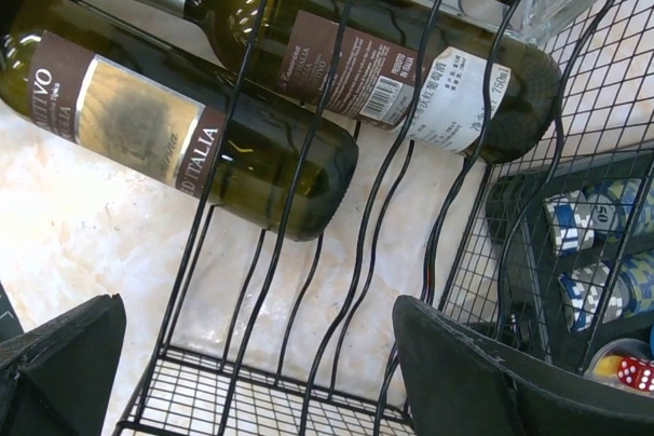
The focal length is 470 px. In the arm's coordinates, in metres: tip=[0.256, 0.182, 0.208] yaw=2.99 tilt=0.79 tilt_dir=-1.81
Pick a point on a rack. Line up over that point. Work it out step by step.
Rack: at (248, 424)
Going straight down, the gripper lands at: (236, 248)
Offset right in the image ≈ 0.010 m
Offset up in the image ≈ -0.137 m
Image right, in the arm's axes = (cos(yaw), sin(yaw)) = (cos(2.99), sin(2.99)) = (-0.989, 0.151)
Image up, in the arm's axes = (-sin(yaw), cos(yaw)) = (-0.151, -0.989)
Move = offset right × image right + offset up × image up = 0.010 × (-0.989, 0.151) + (-0.137) × (-0.151, -0.989) = (0.011, 0.137) m
New position = tip + move = (0.256, 0.182) + (0.011, 0.137) = (0.267, 0.319) m
Length of the move = √(0.011² + 0.137²) = 0.137 m
Lined up already (within 0.02 m)? 0.137 ≥ 0.02, so no
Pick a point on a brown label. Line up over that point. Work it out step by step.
Brown label: at (376, 70)
Going straight down, the gripper lands at: (236, 248)
Offset right in the image ≈ 0.074 m
Offset up in the image ≈ 0.106 m
Image right, in the arm's axes = (cos(yaw), sin(yaw)) = (cos(2.99), sin(2.99)) = (-0.989, 0.151)
Image up, in the arm's axes = (-sin(yaw), cos(yaw)) = (-0.151, -0.989)
Move = offset right × image right + offset up × image up = 0.074 × (-0.989, 0.151) + 0.106 × (-0.151, -0.989) = (-0.089, -0.094) m
New position = tip + move = (0.256, 0.182) + (-0.089, -0.094) = (0.167, 0.088) m
Length of the move = √((-0.089)² + (-0.094)²) = 0.129 m
Lined up already (within 0.02 m)? 0.129 ≥ 0.02, so no
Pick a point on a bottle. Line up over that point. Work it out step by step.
Bottle: at (106, 86)
Going straight down, the gripper lands at: (236, 248)
Offset right in the image ≈ -0.068 m
Offset up in the image ≈ 0.091 m
Image right, in the arm's axes = (cos(yaw), sin(yaw)) = (cos(2.99), sin(2.99)) = (-0.989, 0.151)
Image up, in the arm's axes = (-sin(yaw), cos(yaw)) = (-0.151, -0.989)
Move = offset right × image right + offset up × image up = -0.068 × (-0.989, 0.151) + 0.091 × (-0.151, -0.989) = (0.054, -0.100) m
New position = tip + move = (0.256, 0.182) + (0.054, -0.100) = (0.310, 0.082) m
Length of the move = √(0.054² + (-0.100)²) = 0.114 m
Lined up already (within 0.02 m)? 0.114 ≥ 0.02, so no
